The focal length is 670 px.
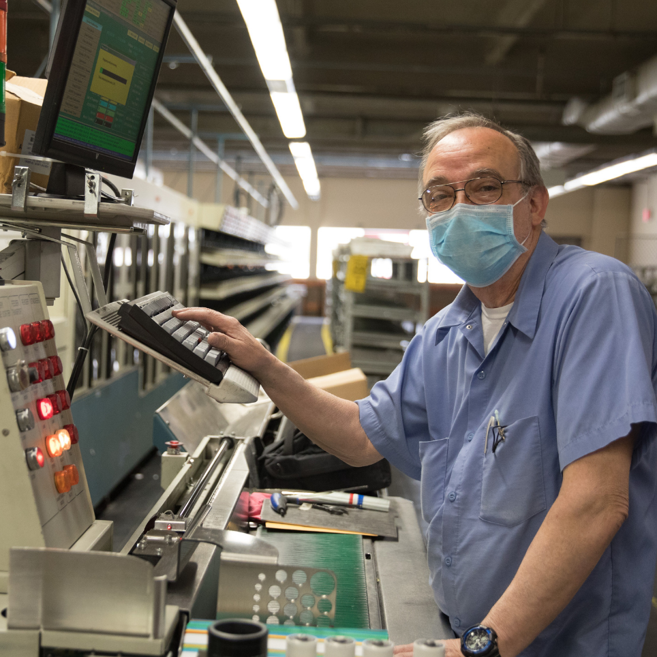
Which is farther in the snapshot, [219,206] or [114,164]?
[219,206]

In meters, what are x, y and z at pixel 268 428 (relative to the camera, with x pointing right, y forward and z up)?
(-0.25, 2.75, -0.41)

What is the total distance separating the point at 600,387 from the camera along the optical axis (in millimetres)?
1148

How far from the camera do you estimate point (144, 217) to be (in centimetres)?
125

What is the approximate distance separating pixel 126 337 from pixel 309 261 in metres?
18.6

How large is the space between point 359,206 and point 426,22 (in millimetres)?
12435

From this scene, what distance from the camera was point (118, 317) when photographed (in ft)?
3.69

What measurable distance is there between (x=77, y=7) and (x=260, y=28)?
3068mm

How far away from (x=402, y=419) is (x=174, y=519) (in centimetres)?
58

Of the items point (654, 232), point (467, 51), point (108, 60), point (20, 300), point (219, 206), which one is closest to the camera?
point (20, 300)

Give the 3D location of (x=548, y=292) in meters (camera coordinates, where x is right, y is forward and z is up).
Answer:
(0.44, 1.34, 0.07)

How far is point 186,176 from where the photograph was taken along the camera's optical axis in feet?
60.2

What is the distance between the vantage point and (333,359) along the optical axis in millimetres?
4004

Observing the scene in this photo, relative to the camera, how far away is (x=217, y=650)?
0.81 meters

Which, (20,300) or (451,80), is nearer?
(20,300)

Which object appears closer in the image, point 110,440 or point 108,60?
point 108,60

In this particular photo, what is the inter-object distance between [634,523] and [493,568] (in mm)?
272

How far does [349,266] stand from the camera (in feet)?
21.0

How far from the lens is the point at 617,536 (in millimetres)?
1255

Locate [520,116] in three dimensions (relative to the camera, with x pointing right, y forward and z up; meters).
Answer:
(3.32, 11.66, 3.66)

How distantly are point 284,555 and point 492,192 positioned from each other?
96cm

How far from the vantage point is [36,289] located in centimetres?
116

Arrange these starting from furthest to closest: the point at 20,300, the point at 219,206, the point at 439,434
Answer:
the point at 219,206, the point at 439,434, the point at 20,300
